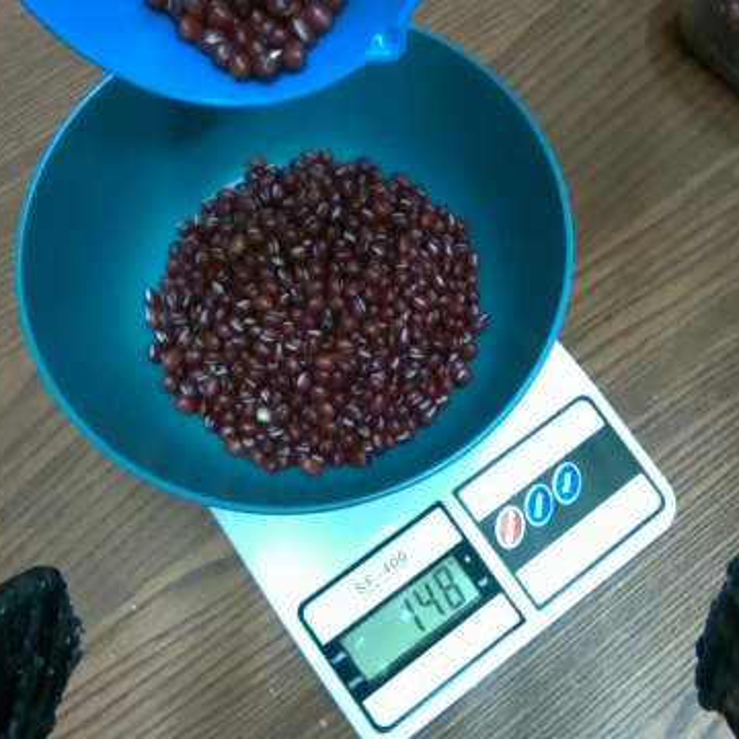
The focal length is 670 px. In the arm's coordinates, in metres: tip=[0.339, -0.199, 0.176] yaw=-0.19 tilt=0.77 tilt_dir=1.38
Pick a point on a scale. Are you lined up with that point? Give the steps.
Scale: pixel (565, 493)
Where the gripper would land if it went straight down: (394, 595)
Gap right in the picture ≈ 0.067 m
Gap up in the picture ≈ 0.038 m
Picture right, in the arm's axes = (cos(yaw), sin(yaw)) = (cos(-0.19), sin(-0.19)) = (0.982, -0.189)
Picture up, in the arm's axes = (-sin(yaw), cos(yaw)) = (0.189, 0.982)
Move = gap right × picture right + gap up × picture up = 0.067 × (0.982, -0.189) + 0.038 × (0.189, 0.982) = (0.073, 0.025) m
Goal = tip + move = (0.339, -0.199) + (0.073, 0.025) = (0.412, -0.174) m
Distance to move = √(0.073² + 0.025²) = 0.077 m
Lined up (within 0.02 m)? 0.077 ≥ 0.02, so no
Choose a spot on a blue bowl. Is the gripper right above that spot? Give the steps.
Blue bowl: pixel (93, 245)
Where the gripper would land if it went straight down: (394, 595)
Gap right in the picture ≈ -0.105 m
Gap up in the picture ≈ 0.114 m
Picture right, in the arm's axes = (cos(yaw), sin(yaw)) = (cos(-0.19), sin(-0.19)) = (0.982, -0.189)
Picture up, in the arm's axes = (-sin(yaw), cos(yaw)) = (0.189, 0.982)
Move = gap right × picture right + gap up × picture up = -0.105 × (0.982, -0.189) + 0.114 × (0.189, 0.982) = (-0.082, 0.132) m
Goal = tip + move = (0.339, -0.199) + (-0.082, 0.132) = (0.257, -0.067) m
Distance to move = √((-0.082)² + 0.132²) = 0.155 m
Lined up (within 0.02 m)? 0.155 ≥ 0.02, so no
